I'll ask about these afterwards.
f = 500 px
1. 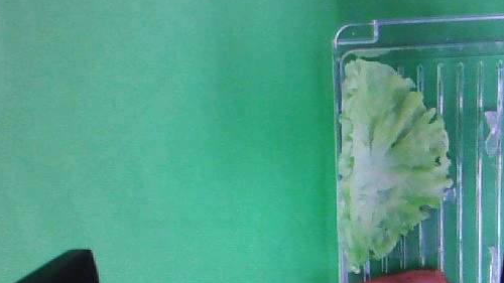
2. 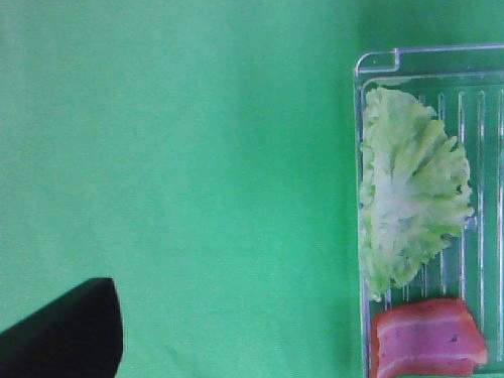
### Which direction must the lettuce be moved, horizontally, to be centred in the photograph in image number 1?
Left

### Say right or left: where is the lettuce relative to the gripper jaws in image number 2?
Right

